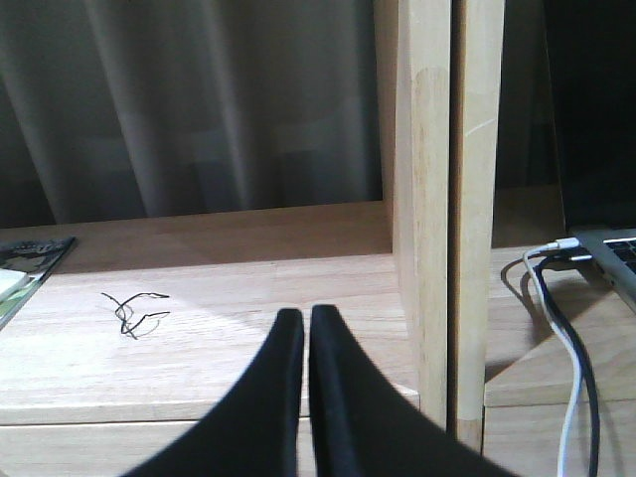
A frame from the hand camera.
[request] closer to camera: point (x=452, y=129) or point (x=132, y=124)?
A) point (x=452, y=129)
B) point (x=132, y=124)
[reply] A
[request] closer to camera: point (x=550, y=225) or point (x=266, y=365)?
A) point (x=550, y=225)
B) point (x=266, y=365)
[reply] B
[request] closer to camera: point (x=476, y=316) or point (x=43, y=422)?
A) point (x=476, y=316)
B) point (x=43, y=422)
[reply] A
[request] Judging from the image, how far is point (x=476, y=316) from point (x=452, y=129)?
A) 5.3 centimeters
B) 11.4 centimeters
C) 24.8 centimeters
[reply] B
